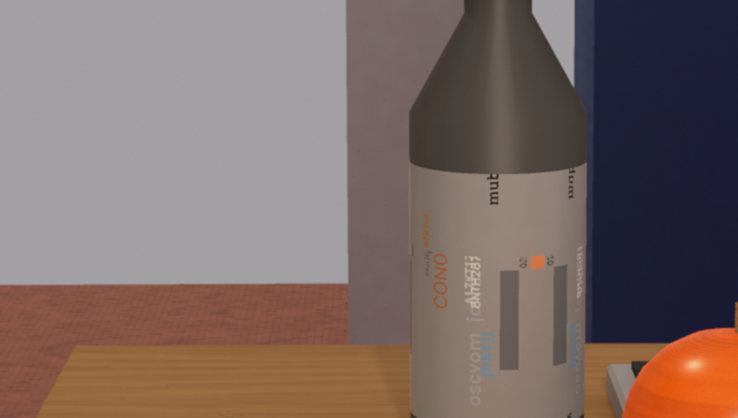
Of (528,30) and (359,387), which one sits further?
(359,387)

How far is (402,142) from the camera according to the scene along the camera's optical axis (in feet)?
14.14

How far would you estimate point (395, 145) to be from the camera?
14.147ft

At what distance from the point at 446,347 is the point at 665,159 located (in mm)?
3098

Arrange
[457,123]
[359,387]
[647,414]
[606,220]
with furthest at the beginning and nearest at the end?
[606,220]
[359,387]
[457,123]
[647,414]

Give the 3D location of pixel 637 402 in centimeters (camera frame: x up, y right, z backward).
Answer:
(-6.5, 9.1, -84.3)

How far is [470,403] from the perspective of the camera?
37.24 inches

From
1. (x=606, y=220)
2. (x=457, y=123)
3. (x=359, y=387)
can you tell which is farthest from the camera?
(x=606, y=220)

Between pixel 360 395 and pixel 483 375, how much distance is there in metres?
0.13

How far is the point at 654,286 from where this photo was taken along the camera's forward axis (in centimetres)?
404.6

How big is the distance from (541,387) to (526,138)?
9.6 centimetres

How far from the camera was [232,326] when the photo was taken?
505.4cm

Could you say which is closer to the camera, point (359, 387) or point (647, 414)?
point (647, 414)

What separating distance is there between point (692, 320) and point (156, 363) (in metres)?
3.00

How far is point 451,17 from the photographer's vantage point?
14.018 feet

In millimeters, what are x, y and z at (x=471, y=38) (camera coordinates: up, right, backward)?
(64, 39, -940)

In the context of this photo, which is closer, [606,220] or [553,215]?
[553,215]

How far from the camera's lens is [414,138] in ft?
3.12

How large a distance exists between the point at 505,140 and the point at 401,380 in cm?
19.3

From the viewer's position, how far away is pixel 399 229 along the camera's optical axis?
4338mm

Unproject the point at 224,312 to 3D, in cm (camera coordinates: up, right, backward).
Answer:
(-21.5, -30.1, -519.2)

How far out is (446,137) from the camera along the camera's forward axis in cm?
93.3

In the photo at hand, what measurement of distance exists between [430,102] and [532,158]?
4.5cm
